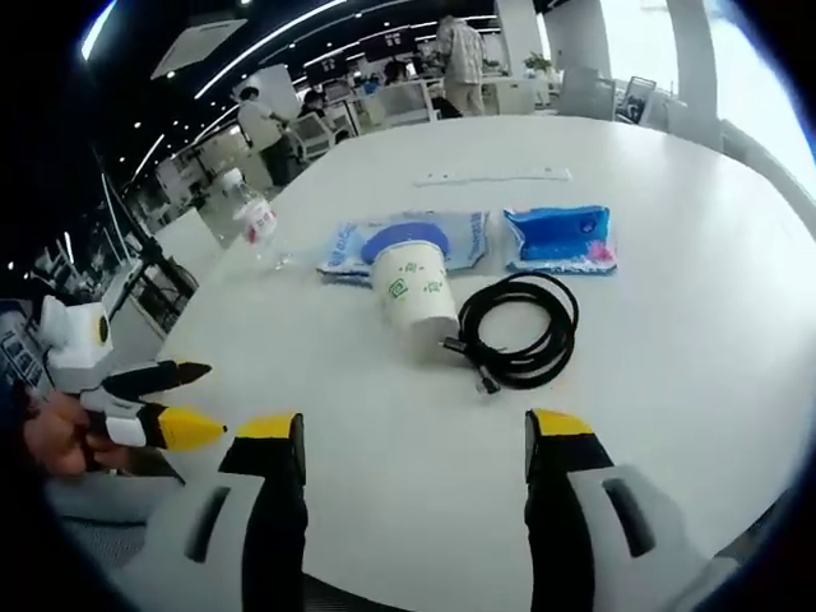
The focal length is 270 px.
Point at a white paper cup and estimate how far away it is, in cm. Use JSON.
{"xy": [409, 277], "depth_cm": 21.4}
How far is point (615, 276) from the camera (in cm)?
22.7
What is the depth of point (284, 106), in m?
2.768
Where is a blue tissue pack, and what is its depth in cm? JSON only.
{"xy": [556, 241], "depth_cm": 26.1}
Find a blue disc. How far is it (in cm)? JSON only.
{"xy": [403, 232], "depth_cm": 33.3}
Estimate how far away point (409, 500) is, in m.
0.150
